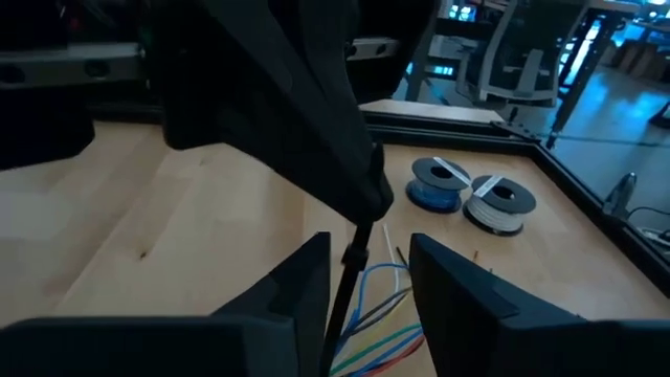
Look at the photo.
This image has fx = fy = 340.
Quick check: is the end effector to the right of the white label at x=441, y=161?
Nope.
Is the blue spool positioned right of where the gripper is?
Yep.
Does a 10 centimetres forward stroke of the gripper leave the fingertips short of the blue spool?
Yep.
